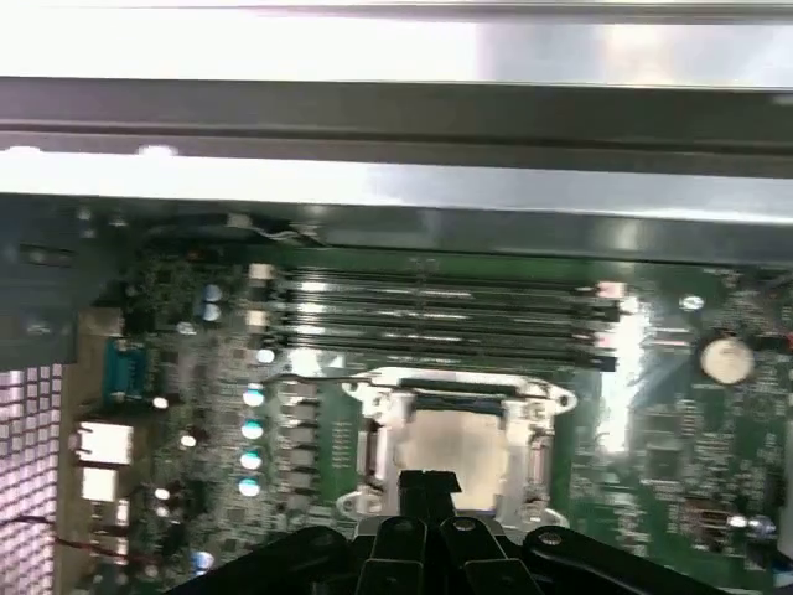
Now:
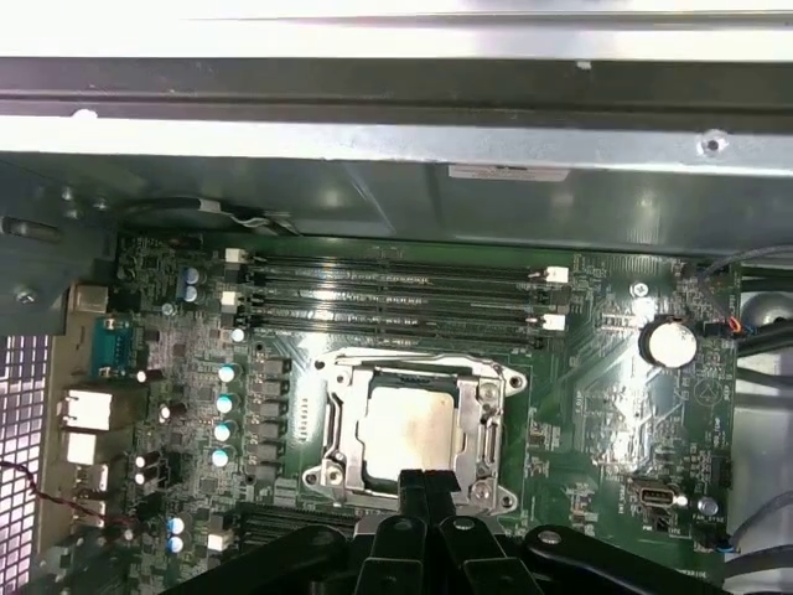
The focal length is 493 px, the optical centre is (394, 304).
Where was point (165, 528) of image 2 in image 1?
[189, 561]
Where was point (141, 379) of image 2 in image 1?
[160, 406]
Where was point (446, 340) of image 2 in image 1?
[489, 358]
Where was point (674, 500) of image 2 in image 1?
[729, 520]
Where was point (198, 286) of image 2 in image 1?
[220, 304]
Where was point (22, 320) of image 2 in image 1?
[32, 351]
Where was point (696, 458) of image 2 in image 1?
[749, 475]
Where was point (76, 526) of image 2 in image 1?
[94, 564]
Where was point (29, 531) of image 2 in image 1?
[49, 575]
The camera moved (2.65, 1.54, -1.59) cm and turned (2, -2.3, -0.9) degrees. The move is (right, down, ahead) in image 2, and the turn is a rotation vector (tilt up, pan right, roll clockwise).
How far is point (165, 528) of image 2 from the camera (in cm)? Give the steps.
Same point in image 1: (189, 561)
Lens distortion: small
Corrected for the turn = (189, 561) rotated by (-2, 2.3, 0.9) degrees = (204, 576)
Disparity in y = 576 - 528 = 48 px
Pixels from centre = 576 - 304 = 272 px
Depth = (focal length * move down - pixels from centre * move ahead) / disparity = (493 * 1.54 - 272 * (-1.59)) / 48 = (759.22 - (-432.48)) / 48 = 1191.7 / 48 = 24.8 cm
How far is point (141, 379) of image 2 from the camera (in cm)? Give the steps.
Same point in image 1: (160, 406)
Lens distortion: small
Corrected for the turn = (160, 406) rotated by (-2, 2.3, 0.9) degrees = (180, 419)
Disparity in y = 419 - 379 = 40 px
Pixels from centre = 419 - 304 = 115 px
Depth = (focal length * move down - pixels from centre * move ahead) / disparity = (493 * 1.54 - 115 * (-1.59)) / 40 = (759.22 - (-182.85)) / 40 = 942.07 / 40 = 23.6 cm
